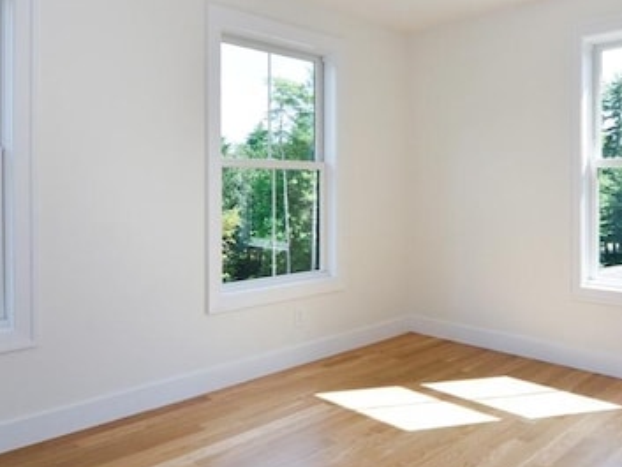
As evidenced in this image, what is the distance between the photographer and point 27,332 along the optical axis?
299 cm

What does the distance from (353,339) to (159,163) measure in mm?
1962

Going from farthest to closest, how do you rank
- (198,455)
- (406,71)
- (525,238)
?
(406,71), (525,238), (198,455)

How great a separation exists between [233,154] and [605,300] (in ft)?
8.53

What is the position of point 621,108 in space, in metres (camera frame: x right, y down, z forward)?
(2.05, -0.83, 3.37)

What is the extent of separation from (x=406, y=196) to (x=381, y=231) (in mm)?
417

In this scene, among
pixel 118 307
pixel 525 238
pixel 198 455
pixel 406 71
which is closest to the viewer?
pixel 198 455

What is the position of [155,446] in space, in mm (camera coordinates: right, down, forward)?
(-705, 998, 2902)

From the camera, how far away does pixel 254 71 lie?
12.5ft

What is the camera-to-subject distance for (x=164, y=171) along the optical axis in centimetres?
338

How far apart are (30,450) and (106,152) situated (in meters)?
1.46

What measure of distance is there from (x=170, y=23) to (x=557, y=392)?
3.13 metres

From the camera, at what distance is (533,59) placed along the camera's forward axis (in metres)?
3.69

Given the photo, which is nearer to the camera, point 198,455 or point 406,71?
point 198,455

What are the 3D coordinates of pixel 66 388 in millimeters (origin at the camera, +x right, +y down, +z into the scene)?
(-1191, 761, 3124)

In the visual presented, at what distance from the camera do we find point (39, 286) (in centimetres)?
300

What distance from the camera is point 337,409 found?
3.19m

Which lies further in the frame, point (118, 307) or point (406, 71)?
point (406, 71)

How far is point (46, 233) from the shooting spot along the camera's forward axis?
300 centimetres

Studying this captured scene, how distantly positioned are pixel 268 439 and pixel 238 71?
226cm

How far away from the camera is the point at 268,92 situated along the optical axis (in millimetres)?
3902

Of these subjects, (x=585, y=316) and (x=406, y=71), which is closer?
(x=585, y=316)

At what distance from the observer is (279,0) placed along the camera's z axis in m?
3.75
